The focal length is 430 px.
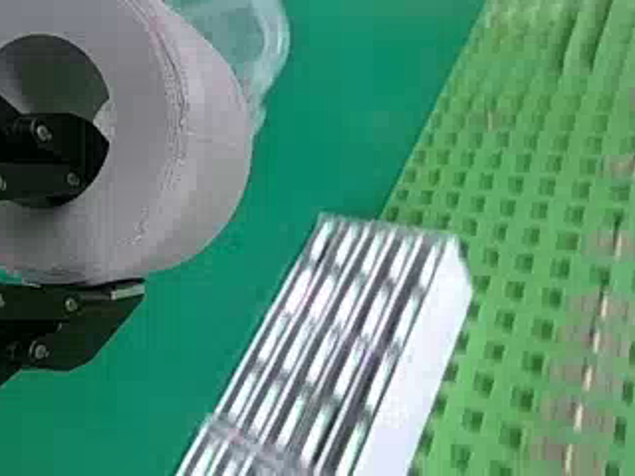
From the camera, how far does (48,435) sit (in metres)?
0.402

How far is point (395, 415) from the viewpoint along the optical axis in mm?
493

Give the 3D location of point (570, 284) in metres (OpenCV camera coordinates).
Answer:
(0.359, 0.066, 0.603)

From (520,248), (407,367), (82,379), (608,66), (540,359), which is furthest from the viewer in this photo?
(608,66)

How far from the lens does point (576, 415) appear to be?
0.514 m

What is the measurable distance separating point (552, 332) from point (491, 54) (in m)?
0.665

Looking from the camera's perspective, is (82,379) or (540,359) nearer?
(82,379)

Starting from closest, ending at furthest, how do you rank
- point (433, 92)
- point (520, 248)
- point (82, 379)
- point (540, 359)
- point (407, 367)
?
point (82, 379) < point (407, 367) < point (540, 359) < point (520, 248) < point (433, 92)

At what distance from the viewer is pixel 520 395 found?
0.553m

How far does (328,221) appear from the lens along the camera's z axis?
0.659m

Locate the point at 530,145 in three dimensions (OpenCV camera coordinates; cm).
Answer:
(38.4, -16.6, 77.0)

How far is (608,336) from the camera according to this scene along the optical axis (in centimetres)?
54.7

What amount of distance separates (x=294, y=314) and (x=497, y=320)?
0.295 meters

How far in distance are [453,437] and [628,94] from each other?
2.143 feet

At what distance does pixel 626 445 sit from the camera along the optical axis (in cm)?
47.8

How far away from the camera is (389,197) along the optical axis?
33.45 inches

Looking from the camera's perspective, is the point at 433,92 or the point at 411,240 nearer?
the point at 411,240

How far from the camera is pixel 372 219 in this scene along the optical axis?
810mm

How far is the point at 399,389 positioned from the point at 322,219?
0.287 m

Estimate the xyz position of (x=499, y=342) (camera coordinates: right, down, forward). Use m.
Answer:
(0.257, 0.148, 0.603)

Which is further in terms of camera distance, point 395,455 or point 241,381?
point 241,381

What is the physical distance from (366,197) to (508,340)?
1.106ft

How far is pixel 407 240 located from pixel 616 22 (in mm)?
683
